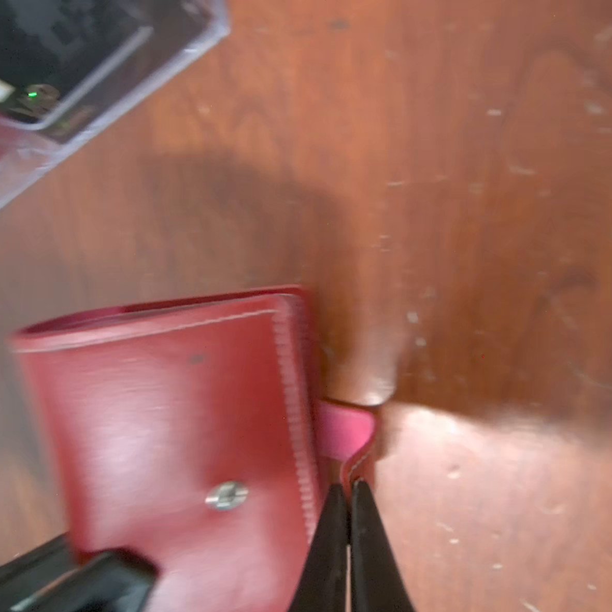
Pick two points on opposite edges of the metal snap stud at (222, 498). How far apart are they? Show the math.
Physical size ≈ 1.1 cm
Edges: (209, 506), (245, 485)
Apparent size = sqrt((245 - 209)^2 + (506 - 485)^2) = 42 px
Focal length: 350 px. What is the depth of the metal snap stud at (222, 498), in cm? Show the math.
Depth = focal length * physical size / apparent size = 350 * 1.1 / 42 = 9.2 cm
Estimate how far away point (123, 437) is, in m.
0.091
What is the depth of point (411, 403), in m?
0.117
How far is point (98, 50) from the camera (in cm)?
11.0
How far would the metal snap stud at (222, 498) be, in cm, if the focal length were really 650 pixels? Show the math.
Depth = focal length * physical size / apparent size = 650 * 1.1 / 42 = 17.0 cm
